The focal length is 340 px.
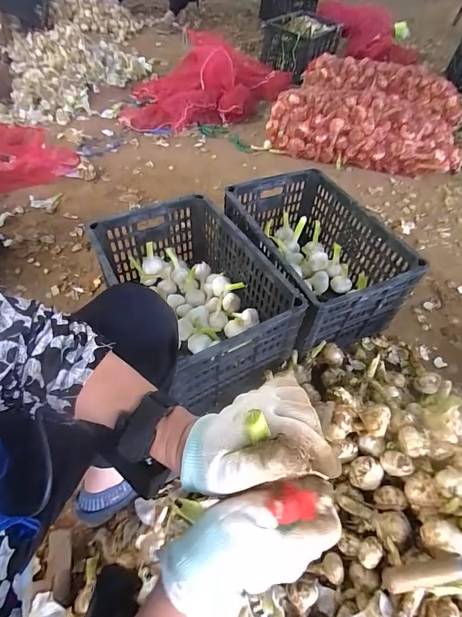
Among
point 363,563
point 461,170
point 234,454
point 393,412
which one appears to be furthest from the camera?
point 461,170

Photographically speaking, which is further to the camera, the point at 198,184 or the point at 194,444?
the point at 198,184

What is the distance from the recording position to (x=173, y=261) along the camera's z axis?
89.6cm

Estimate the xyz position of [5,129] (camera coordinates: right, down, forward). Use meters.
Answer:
(-0.922, -0.730, 1.379)

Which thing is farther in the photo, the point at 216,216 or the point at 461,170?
the point at 461,170

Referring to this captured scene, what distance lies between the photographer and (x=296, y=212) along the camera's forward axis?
1.04 meters

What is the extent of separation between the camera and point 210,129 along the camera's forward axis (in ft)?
5.14

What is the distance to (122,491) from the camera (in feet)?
1.78

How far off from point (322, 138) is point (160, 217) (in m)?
0.81

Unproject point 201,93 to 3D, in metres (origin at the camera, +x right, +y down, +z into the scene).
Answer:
(-0.142, -1.026, 1.608)

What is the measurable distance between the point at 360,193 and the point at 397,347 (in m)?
0.73

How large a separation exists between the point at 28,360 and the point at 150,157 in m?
1.32

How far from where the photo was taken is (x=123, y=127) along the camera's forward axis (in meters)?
1.53

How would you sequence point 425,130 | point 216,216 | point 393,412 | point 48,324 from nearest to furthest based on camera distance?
point 48,324 → point 393,412 → point 216,216 → point 425,130

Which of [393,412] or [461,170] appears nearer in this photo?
[393,412]

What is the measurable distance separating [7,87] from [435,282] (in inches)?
76.09

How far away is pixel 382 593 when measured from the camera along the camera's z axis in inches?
19.94

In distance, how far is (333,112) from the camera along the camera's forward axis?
4.189 feet

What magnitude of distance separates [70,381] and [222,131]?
61.21 inches

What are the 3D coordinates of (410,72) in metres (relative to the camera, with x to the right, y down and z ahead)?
(0.782, -1.026, 1.468)

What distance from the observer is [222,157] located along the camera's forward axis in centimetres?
145.2

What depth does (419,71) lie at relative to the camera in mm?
1458

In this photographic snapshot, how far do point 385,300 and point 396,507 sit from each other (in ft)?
1.34
